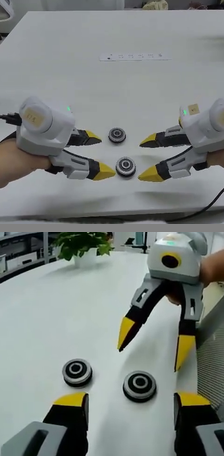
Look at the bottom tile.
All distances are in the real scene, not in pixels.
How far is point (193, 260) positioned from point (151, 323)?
18.3 cm

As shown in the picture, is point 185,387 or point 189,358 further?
point 189,358

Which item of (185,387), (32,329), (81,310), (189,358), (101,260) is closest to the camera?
(185,387)

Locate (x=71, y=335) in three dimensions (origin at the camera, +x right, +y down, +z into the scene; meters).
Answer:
(-0.082, -0.016, 0.272)

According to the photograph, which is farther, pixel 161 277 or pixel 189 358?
pixel 189 358

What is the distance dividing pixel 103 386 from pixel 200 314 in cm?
16.5

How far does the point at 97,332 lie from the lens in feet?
0.91

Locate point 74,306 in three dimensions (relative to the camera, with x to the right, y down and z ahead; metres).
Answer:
(-0.106, -0.098, 0.363)

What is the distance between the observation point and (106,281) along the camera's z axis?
0.53 m

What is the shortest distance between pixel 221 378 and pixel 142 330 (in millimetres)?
182

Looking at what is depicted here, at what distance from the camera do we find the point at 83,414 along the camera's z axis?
8.9 centimetres

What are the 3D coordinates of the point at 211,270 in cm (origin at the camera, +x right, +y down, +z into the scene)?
(18.2, -13.6, 18.3)

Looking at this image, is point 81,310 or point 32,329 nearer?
point 32,329

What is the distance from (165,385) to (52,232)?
300.0cm

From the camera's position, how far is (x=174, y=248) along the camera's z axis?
0.404ft

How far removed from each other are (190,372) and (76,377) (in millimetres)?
174

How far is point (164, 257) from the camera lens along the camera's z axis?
0.461 feet

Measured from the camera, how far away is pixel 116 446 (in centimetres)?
12.7

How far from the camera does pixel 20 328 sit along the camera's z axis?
0.29 metres

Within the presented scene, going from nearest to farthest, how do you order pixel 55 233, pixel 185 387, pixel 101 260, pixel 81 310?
pixel 185 387 → pixel 81 310 → pixel 101 260 → pixel 55 233

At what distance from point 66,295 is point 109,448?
0.43m

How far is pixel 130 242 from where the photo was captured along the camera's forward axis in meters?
1.71

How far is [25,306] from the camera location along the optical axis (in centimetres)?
37.9
